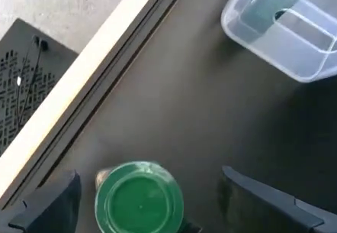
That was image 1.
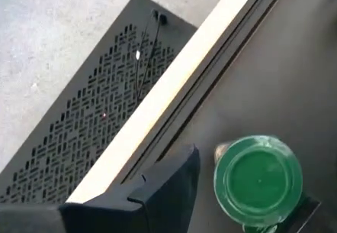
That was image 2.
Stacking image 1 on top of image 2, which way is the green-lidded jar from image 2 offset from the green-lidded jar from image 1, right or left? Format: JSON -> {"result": "right"}
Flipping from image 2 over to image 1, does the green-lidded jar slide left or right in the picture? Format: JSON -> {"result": "left"}
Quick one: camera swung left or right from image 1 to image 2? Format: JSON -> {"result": "left"}
